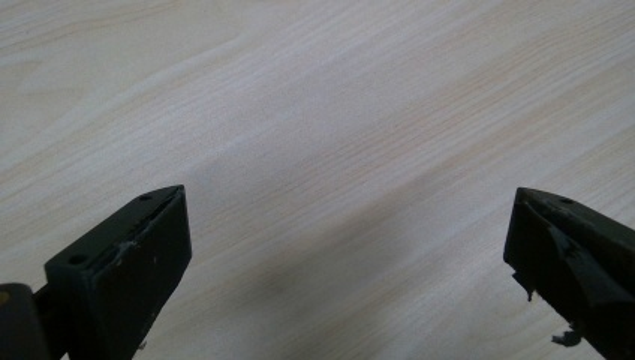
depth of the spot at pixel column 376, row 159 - 14 cm
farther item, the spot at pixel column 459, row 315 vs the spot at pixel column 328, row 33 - the spot at pixel column 328, row 33
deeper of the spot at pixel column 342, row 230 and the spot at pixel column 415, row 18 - the spot at pixel column 415, row 18
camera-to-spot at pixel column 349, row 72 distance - 15 cm
